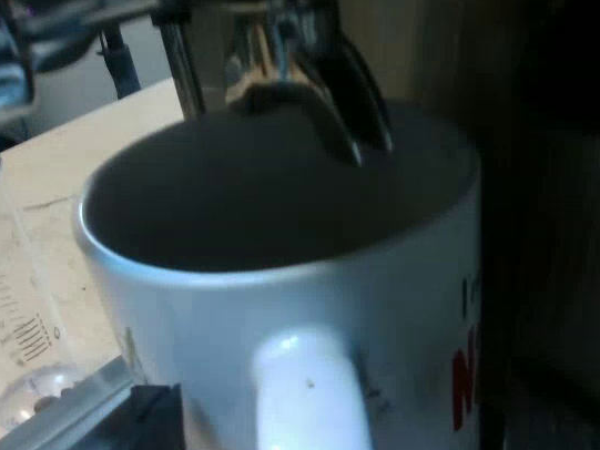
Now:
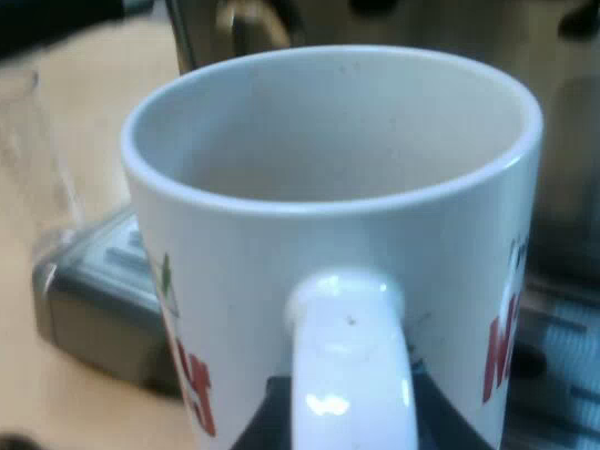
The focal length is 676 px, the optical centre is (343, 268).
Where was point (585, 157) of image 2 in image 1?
out of view
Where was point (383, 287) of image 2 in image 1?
moved
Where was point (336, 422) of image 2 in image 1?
moved
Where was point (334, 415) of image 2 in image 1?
moved
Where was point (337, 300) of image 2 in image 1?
moved
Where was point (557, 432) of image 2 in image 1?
out of view
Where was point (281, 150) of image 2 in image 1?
out of view
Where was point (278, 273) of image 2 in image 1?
moved
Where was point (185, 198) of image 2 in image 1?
moved
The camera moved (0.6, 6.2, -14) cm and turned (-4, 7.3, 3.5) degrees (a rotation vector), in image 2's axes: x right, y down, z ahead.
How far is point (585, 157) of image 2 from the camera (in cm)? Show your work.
Same point in image 1: out of view, so can't triangulate
Depth ≈ 28.1 cm
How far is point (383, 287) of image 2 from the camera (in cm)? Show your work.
Same point in image 1: it moved, so can't triangulate
Depth ≈ 11.7 cm
